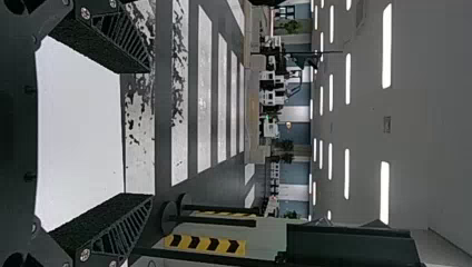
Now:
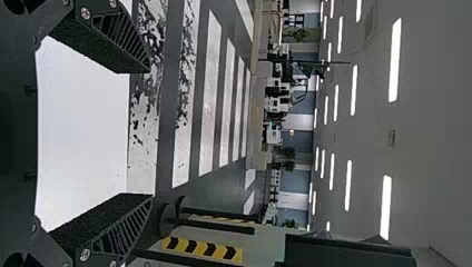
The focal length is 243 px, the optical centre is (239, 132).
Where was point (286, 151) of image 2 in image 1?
[284, 144]
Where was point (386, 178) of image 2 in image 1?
[384, 164]
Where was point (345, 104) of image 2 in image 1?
[340, 93]
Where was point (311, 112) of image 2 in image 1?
[306, 104]
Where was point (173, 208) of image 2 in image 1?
[174, 206]
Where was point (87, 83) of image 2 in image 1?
[76, 82]
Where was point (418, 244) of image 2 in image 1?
[417, 226]
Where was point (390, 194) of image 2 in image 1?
[388, 179]
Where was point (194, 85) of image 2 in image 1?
[187, 82]
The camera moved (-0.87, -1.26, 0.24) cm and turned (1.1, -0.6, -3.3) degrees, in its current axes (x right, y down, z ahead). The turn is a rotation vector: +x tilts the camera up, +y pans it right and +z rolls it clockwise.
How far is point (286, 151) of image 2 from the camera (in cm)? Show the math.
Match in image 1: (284, 144)
Lens distortion: small
With the camera's turn undone = (284, 144) rotated by (-1.1, 0.6, 3.3) degrees = (286, 151)
Disparity in x = 286 - 286 = 0 px, too small to triangulate
Depth ≈ 1363.3 cm
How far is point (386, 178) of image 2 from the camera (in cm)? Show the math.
Match in image 1: (384, 164)
Lens distortion: small
With the camera's turn undone = (384, 164) rotated by (-1.1, 0.6, 3.3) degrees = (386, 177)
Disparity in y = 177 - 178 = -1 px, too small to triangulate
Depth ≈ 368.7 cm
